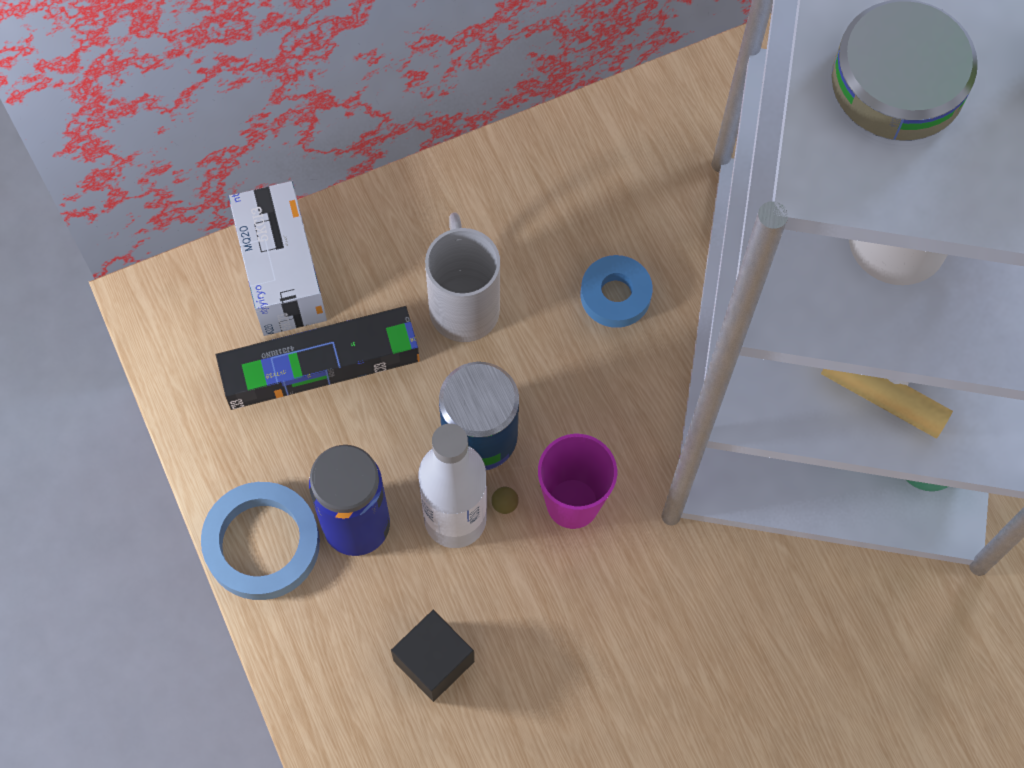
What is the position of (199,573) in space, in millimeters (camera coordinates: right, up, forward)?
(-433, -262, 2412)

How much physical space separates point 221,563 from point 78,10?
1.807ft

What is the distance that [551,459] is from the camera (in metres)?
1.619

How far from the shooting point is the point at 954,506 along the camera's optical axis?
166.8 cm

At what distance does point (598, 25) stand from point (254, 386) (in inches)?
28.91

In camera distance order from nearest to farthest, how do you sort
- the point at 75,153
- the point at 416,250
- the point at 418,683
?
the point at 418,683 → the point at 416,250 → the point at 75,153

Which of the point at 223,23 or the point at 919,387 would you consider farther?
the point at 223,23

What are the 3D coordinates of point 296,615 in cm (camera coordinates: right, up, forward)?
(-20.3, -21.8, 164.1)

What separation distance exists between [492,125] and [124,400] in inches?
35.79

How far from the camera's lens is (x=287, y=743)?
5.246 ft

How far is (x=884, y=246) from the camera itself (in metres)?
1.240

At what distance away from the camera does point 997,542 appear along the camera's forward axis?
1573mm

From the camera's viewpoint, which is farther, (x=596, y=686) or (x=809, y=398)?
(x=596, y=686)

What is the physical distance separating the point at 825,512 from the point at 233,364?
1.926 ft

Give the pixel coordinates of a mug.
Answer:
[463, 272]

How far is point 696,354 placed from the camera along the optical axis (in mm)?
1721

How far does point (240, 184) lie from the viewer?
211.5cm

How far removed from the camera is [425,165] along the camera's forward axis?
1811 millimetres
